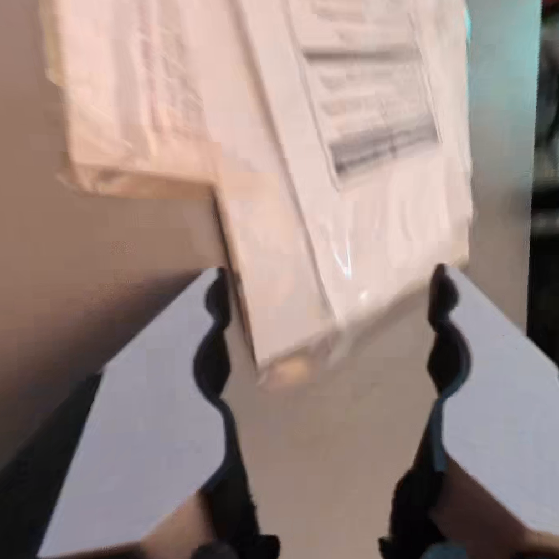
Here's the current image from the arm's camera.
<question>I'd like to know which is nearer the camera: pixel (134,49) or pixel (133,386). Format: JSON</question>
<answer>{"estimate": "pixel (133,386)"}</answer>
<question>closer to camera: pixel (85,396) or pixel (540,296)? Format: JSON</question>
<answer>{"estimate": "pixel (85,396)"}</answer>
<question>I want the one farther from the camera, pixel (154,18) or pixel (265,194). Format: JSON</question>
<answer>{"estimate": "pixel (265,194)"}</answer>
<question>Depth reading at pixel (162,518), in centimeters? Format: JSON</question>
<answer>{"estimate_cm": 6.4}</answer>
